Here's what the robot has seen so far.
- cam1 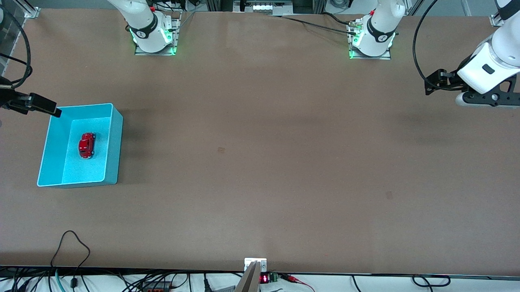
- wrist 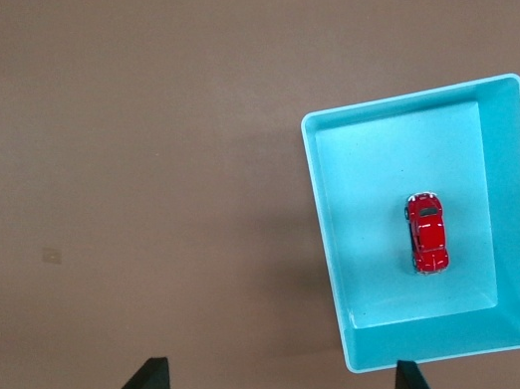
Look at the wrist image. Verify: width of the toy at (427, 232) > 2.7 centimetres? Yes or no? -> Yes.
